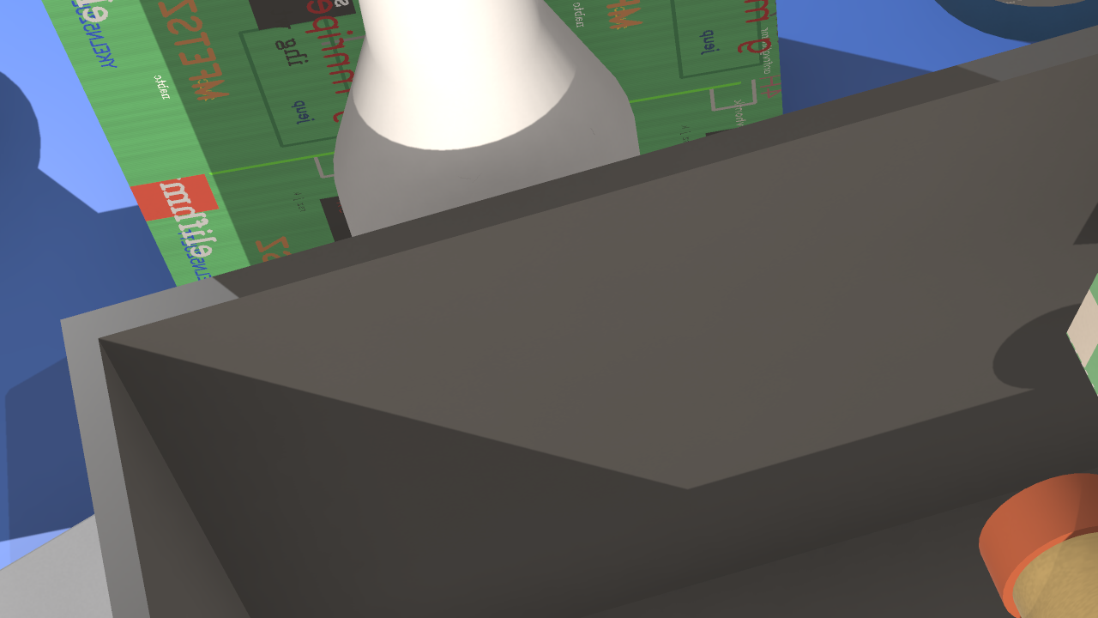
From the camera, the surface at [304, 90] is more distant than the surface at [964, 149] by 108 millimeters.
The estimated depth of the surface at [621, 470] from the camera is 514 millimeters.
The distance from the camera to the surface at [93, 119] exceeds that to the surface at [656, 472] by 147 millimeters.
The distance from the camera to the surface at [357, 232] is 469 millimeters.
